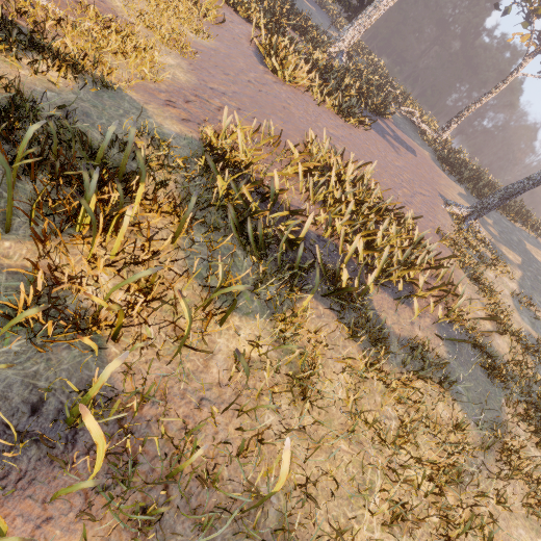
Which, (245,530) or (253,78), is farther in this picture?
(253,78)

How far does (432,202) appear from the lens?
1542cm

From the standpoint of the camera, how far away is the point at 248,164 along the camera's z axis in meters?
7.05

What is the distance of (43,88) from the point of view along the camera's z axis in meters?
5.86

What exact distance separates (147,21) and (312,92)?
24.7 ft

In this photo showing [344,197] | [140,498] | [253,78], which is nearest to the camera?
[140,498]

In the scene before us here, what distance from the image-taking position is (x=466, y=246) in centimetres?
1323

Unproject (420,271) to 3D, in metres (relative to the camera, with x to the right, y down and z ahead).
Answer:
(4.34, 0.03, 9.30)

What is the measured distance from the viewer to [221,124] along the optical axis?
28.5 feet

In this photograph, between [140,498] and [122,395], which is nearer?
[140,498]

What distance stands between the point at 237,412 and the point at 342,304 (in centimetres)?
325

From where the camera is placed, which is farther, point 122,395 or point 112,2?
point 112,2

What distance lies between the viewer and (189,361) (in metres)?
3.88

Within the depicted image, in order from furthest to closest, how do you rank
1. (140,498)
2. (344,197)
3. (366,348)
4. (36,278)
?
(344,197), (366,348), (36,278), (140,498)

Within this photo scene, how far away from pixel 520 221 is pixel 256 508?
29458 mm

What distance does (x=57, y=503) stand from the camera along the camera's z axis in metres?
2.53

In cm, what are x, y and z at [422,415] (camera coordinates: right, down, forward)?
(255, 243, 524)

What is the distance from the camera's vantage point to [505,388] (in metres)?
7.35

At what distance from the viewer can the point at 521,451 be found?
5.72 metres

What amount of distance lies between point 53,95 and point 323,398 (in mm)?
6401

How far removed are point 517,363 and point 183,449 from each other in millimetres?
8582

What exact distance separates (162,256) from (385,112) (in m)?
24.6

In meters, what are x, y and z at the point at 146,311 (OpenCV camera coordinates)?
(-1.38, 0.47, 3.81)
